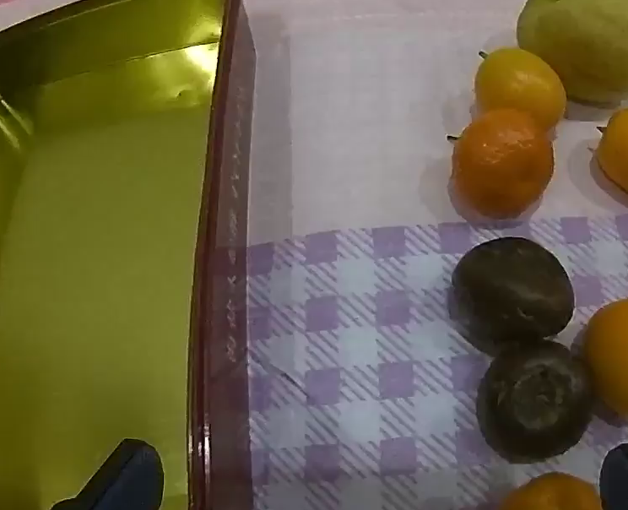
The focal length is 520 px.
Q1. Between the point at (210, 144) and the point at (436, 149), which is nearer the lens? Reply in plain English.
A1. The point at (210, 144) sits closer.

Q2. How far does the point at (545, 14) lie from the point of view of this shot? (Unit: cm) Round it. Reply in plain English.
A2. Around 19 centimeters.

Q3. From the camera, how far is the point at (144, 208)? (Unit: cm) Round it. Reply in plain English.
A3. Roughly 22 centimeters from the viewpoint.

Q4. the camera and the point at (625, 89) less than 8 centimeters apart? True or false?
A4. False.

